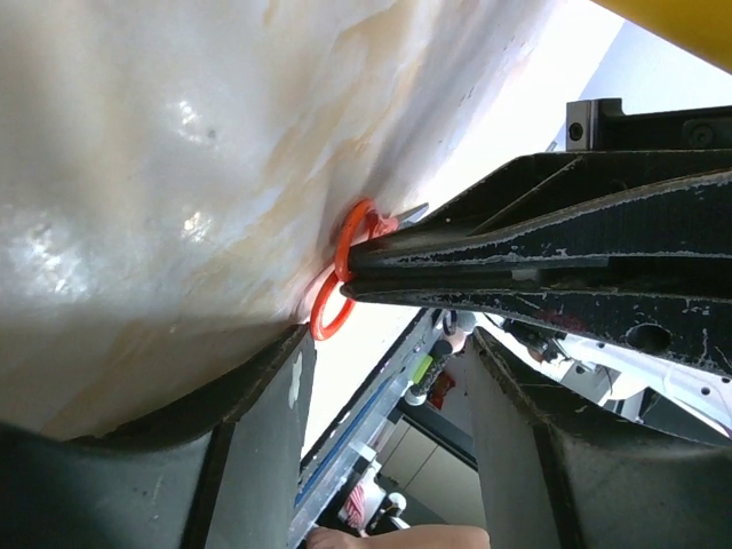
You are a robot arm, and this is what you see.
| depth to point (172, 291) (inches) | 3 |
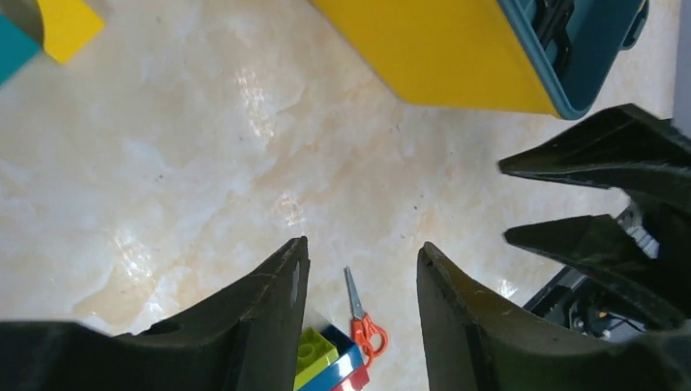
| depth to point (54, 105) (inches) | 8 |
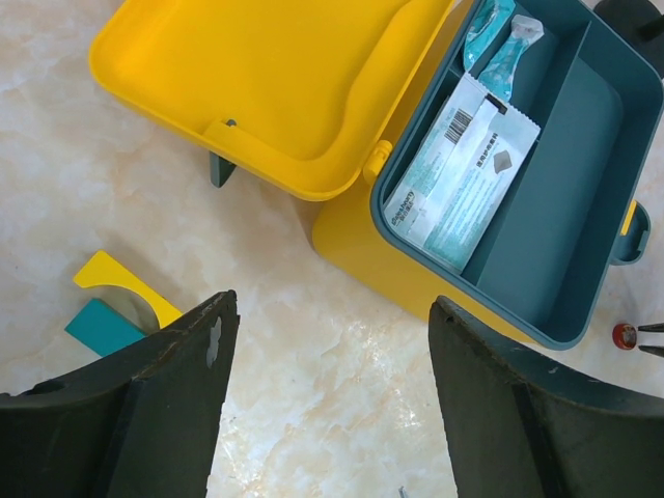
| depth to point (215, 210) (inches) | 13 |
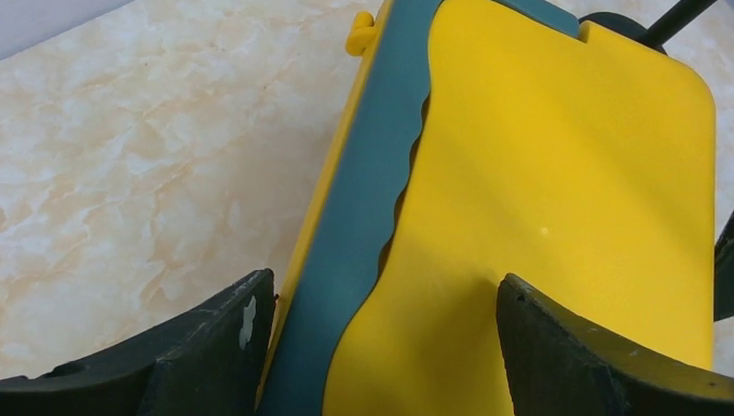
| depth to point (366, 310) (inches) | 5 |
